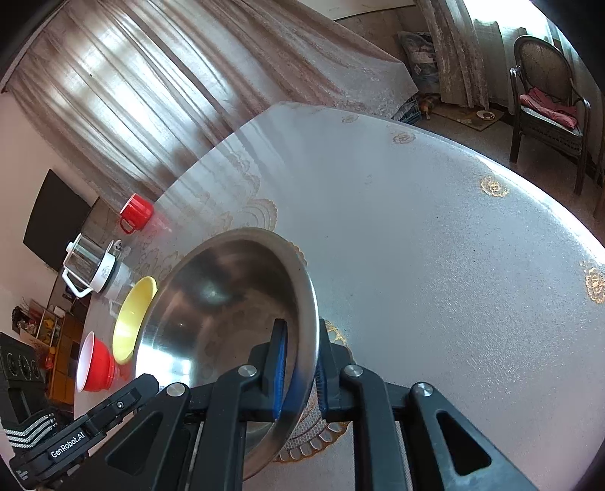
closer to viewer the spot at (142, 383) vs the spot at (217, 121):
spot at (142, 383)
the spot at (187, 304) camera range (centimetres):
18.3
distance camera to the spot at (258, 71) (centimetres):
111.0
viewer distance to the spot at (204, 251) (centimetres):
16.2
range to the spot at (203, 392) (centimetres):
7.3
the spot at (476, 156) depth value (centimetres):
15.5
